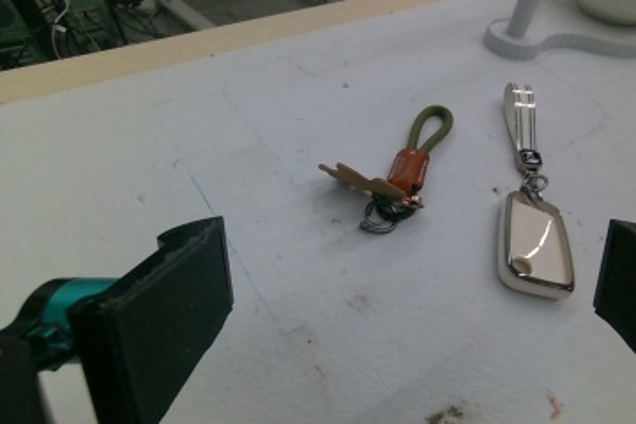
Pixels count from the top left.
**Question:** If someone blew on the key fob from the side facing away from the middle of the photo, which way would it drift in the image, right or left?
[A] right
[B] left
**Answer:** [B] left

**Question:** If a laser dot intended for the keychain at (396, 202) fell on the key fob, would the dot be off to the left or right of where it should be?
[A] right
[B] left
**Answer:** [A] right

